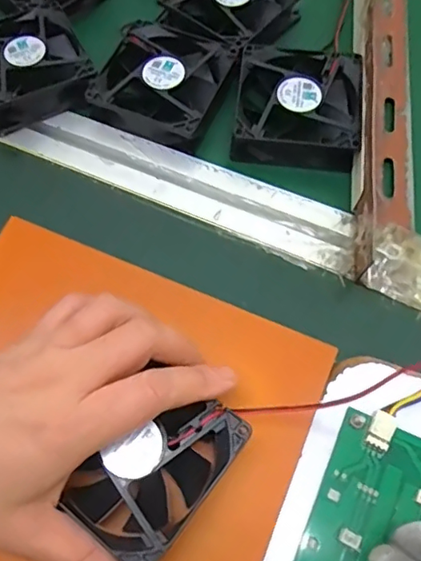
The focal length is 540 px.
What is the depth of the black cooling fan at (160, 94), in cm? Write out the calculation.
Endpoints: (104, 64), (221, 103)
Physical span ≈ 8.5 cm
Span in the image = √((221 - 104)² + (103 - 64)²) = 123 px
Distance = focal length · physical span / span in the image = 540 · 8.5 / 123 = 37.3 cm
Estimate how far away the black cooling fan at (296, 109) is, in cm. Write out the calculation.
Endpoints: (235, 110), (361, 110)
Physical span ≈ 8.4 cm
Span in the image = 361 - 235 = 126 px
Distance = focal length · physical span / span in the image = 540 · 8.4 / 126 = 36.0 cm
